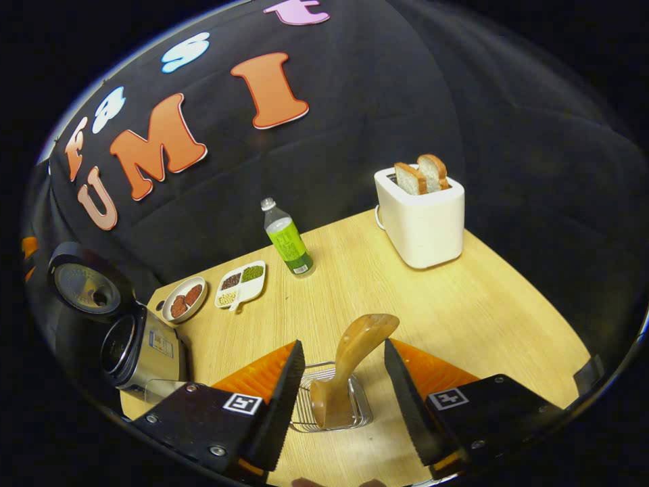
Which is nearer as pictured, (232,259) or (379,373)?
(379,373)

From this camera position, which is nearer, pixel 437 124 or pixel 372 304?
pixel 372 304

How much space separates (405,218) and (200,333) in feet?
1.765

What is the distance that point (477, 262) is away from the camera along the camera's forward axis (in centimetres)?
33.0

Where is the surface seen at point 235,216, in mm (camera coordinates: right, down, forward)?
(-288, -98, 656)

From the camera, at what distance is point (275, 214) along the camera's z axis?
0.419 metres

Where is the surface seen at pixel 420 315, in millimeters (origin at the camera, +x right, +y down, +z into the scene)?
(147, 126, 295)

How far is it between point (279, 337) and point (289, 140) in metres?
0.554

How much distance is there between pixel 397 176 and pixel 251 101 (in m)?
0.469

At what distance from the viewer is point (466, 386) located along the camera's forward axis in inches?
2.32

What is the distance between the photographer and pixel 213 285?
600 millimetres

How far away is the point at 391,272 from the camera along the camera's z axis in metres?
0.403

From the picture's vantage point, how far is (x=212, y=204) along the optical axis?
0.619m

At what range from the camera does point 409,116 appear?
1.722 feet

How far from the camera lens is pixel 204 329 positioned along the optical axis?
1.439 feet

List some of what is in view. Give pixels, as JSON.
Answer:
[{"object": "wire holder", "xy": [361, 407]}, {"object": "wooden spoon", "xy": [350, 358]}]

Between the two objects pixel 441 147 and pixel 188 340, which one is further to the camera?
pixel 441 147

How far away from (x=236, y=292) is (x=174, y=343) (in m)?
0.224
